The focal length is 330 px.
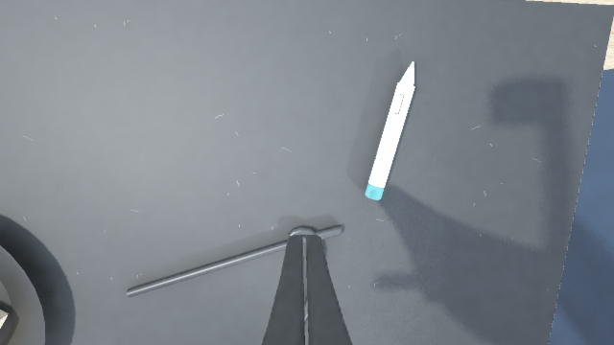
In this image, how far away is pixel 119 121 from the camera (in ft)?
0.691

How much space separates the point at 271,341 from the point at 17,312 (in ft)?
0.780

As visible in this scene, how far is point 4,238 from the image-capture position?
224mm

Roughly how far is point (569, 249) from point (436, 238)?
0.485 metres

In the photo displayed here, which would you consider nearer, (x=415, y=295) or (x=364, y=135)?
(x=364, y=135)

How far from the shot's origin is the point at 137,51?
203mm

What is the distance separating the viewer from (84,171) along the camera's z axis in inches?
8.51

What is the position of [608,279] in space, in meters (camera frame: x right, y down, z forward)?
(0.439, 0.156, 0.481)

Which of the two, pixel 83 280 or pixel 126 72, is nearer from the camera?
pixel 126 72

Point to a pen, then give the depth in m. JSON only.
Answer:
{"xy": [390, 134], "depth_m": 0.204}

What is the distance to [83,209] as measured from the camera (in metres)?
0.221

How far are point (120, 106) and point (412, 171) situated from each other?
192 millimetres

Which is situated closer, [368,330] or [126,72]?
[126,72]

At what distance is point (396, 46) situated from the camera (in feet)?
0.671

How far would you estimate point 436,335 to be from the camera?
9.51 inches

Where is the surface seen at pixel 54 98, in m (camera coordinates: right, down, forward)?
(-0.159, -0.047, 0.208)

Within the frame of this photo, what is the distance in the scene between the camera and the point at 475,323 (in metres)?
0.240

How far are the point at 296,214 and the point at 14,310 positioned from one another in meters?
0.206
